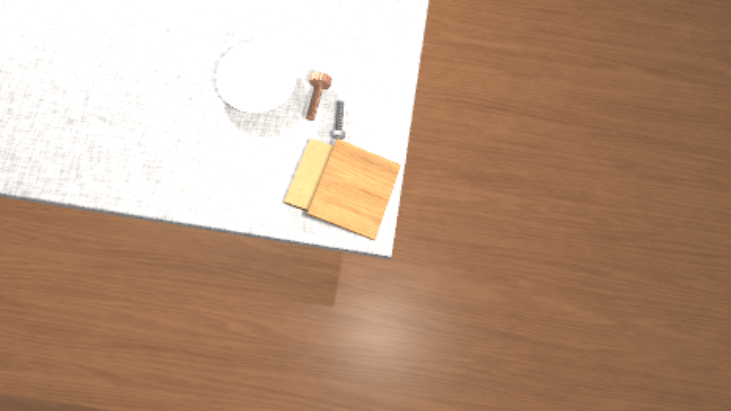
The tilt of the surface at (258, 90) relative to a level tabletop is 0°.
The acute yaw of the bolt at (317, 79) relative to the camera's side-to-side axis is 78°.
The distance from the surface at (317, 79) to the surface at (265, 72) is 10 centimeters.
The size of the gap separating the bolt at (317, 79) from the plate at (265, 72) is 2 centimeters.
